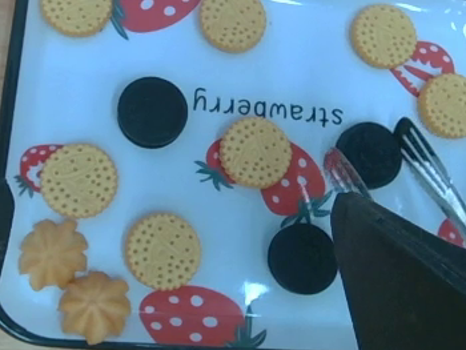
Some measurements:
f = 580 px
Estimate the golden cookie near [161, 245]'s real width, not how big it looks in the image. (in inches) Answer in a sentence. That'd be about 1.9 in.
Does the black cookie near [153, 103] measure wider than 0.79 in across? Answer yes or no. Yes
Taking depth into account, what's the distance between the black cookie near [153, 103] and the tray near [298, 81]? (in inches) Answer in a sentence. It's about 4.2 in.
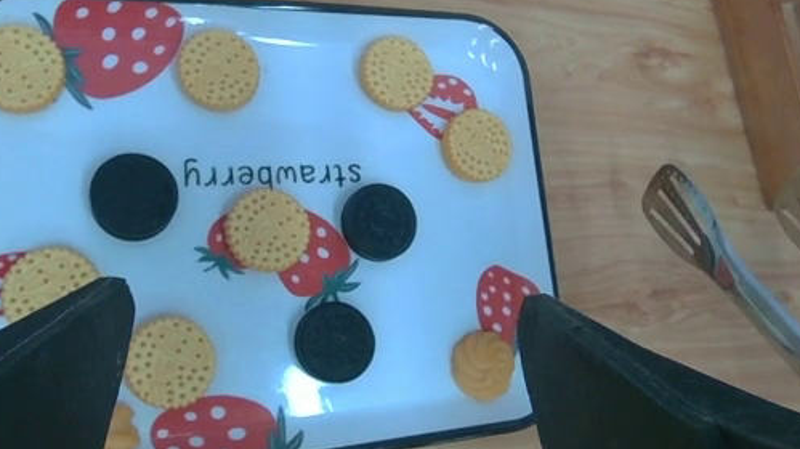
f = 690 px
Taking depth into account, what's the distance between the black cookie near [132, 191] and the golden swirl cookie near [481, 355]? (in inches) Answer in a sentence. It's about 8.9 in.
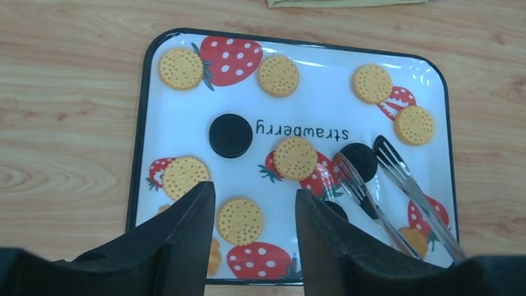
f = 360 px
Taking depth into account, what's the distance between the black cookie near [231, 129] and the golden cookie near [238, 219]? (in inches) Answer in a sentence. It's about 3.7 in.
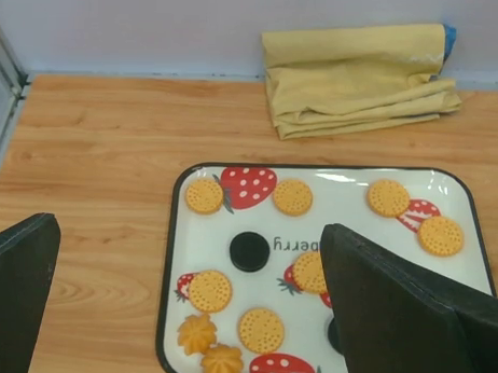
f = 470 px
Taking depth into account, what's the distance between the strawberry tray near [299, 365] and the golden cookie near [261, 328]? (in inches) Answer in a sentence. It's about 2.1 in.
